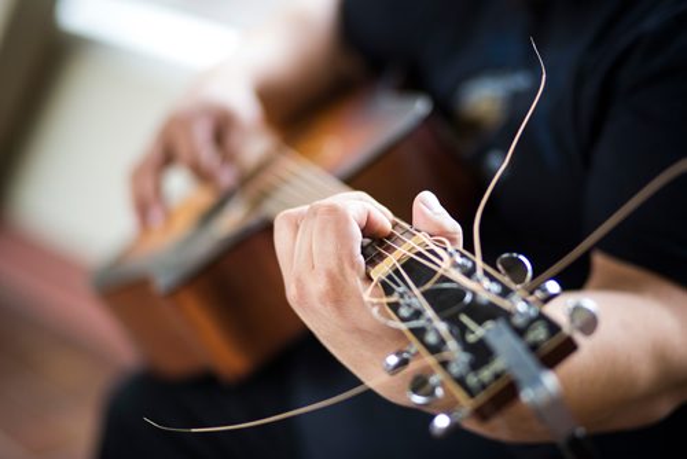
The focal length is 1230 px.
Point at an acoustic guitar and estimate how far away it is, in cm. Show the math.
Location: (231, 234)
Edges: (135, 338), (429, 110)
Apparent span = √((429 − 135)² + (338 − 110)²) = 372 px
Real span ≈ 37.6 cm
Depth = focal length × real span ÷ apparent span = 1230 × 37.6 ÷ 372 = 124.3 cm
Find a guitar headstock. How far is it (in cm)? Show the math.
Location: (459, 319)
Edges: (368, 245), (553, 366)
Apparent span = √((553 − 368)² + (366 − 245)²) = 221 px
Real span ≈ 13.1 cm
Depth = focal length × real span ÷ apparent span = 1230 × 13.1 ÷ 221 = 72.9 cm
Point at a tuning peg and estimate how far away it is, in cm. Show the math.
Location: (447, 422)
Edges: (430, 432), (469, 410)
Apparent span = √((469 − 430)² + (432 − 410)²) = 45 px
Real span ≈ 2.5 cm
Depth = focal length × real span ÷ apparent span = 1230 × 2.5 ÷ 45 = 68.3 cm
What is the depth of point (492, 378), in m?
0.702
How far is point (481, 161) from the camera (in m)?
1.221
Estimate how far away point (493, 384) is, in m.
0.701
